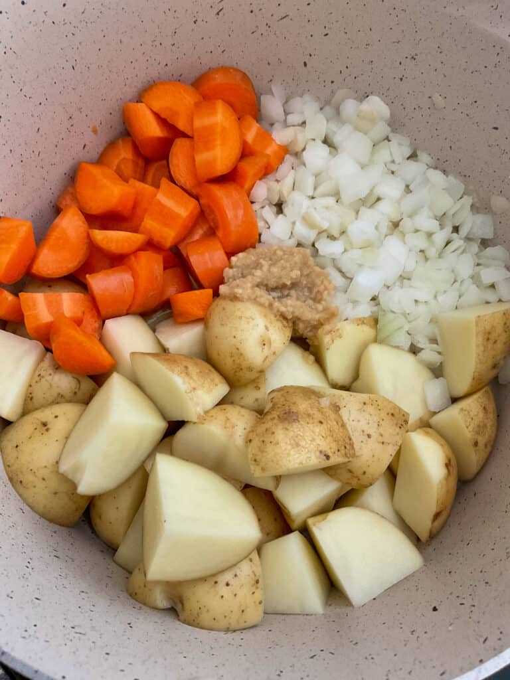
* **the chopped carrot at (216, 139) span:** 29mm
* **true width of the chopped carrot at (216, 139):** 18mm
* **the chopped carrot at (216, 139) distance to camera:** 350mm
